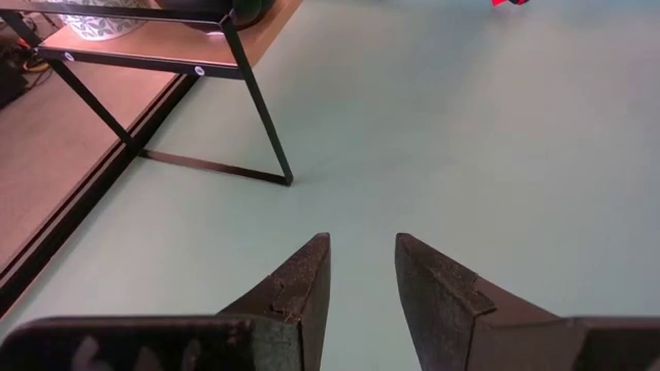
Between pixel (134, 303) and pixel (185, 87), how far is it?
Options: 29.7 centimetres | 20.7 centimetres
29.7 centimetres
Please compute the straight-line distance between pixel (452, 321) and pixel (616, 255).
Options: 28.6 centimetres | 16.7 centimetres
28.6 centimetres
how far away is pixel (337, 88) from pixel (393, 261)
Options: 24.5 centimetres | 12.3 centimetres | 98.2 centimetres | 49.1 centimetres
24.5 centimetres
